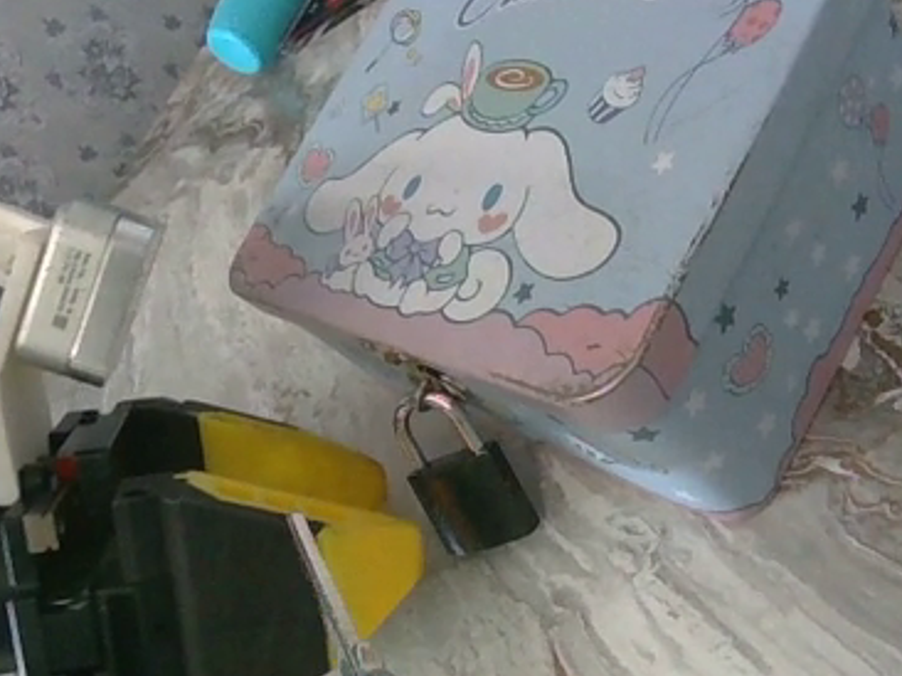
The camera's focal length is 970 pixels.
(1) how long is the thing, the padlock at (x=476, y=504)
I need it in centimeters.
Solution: 4.9 centimeters.
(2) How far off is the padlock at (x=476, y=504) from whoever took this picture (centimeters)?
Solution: 27.8 centimeters.
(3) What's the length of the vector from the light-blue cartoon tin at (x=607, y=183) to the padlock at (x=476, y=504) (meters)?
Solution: 0.102 meters.
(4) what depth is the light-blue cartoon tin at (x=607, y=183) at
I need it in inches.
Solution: 8.7 inches.
